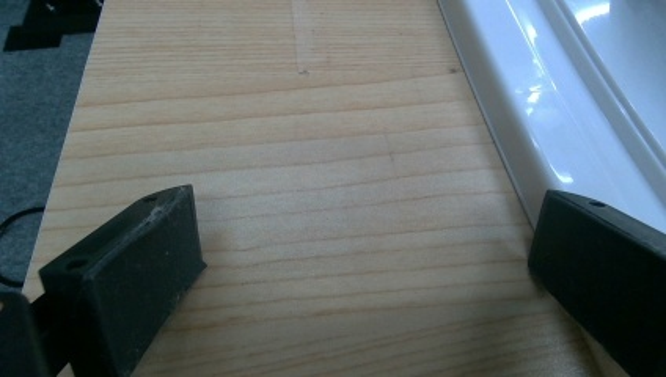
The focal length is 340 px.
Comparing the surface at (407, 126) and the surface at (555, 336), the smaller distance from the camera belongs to the surface at (555, 336).
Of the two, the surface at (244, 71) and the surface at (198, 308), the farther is the surface at (244, 71).
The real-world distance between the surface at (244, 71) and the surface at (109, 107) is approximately fifty millimetres.
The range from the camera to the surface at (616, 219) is seventy millimetres.
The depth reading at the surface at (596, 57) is one hundred thirty-two millimetres.
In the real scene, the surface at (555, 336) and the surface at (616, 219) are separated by forty millimetres, point to point.
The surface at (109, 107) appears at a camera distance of one hundred twenty-one millimetres.
